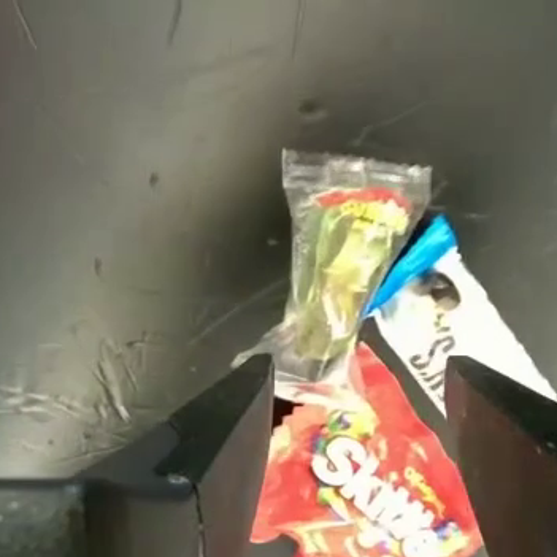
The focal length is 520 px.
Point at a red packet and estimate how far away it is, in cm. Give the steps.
Location: (362, 497)
Opposite edges: (290, 535), (435, 436)
Size in pixels = √((435 − 290)² + (535 − 436)²) = 176 px
True size ≈ 5.0 cm
Distance from the camera = focal length × true size / size in pixels = 520 × 5.0 / 176 = 14.8 cm
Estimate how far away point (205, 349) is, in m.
0.15
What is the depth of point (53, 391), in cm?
15.1
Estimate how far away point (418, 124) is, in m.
0.13
